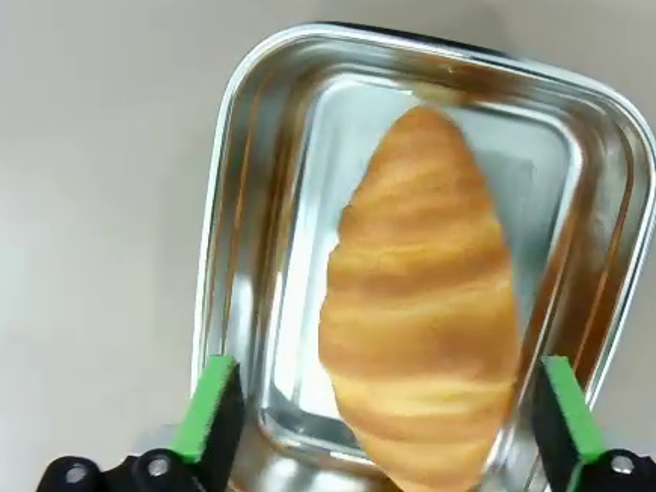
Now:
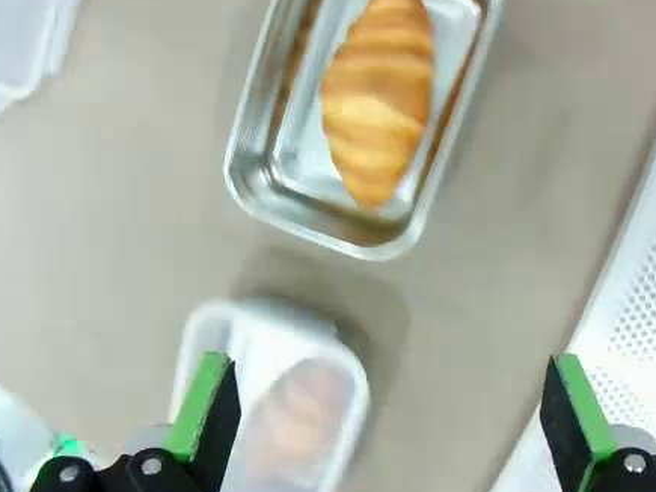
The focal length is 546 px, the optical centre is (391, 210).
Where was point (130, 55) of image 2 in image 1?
[13, 248]
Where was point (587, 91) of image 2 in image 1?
out of view
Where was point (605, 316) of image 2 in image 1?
out of view
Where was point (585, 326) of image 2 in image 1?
out of view
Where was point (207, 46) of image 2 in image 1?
[116, 235]
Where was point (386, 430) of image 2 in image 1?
out of view
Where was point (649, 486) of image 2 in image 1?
on the gripper
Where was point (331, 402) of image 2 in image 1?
out of view
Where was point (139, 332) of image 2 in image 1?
out of view
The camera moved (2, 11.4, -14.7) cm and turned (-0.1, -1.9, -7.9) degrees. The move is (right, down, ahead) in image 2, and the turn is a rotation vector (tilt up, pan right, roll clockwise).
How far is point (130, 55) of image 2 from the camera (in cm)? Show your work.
In image 1: (13, 248)
Lens distortion: too large to triangulate
Depth by eye ≈ 38.3 cm
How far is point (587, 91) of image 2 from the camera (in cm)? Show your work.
In image 1: out of view, so can't triangulate
Depth by eye ≈ 33.9 cm
